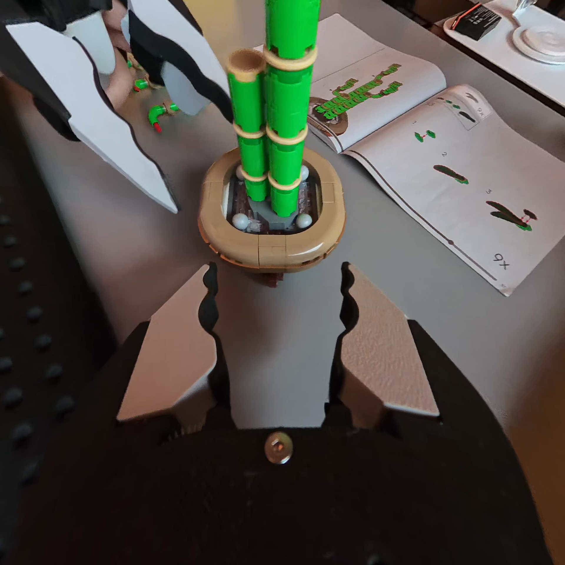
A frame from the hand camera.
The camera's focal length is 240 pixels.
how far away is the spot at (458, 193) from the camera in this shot 22.4 cm
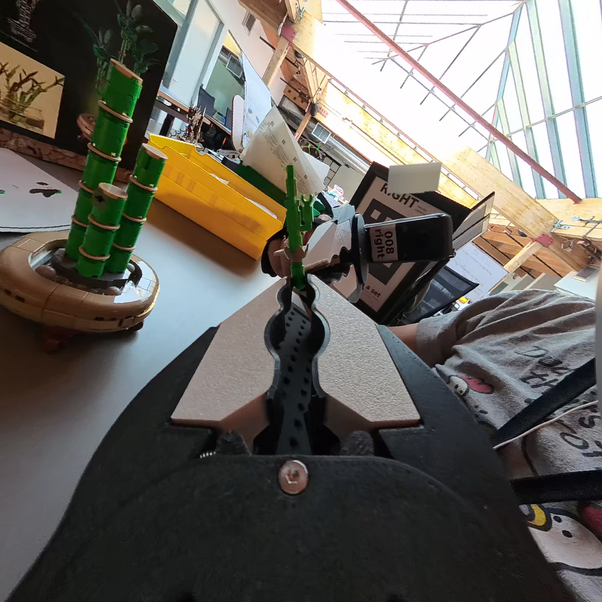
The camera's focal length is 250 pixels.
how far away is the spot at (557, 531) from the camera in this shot 20.8 cm
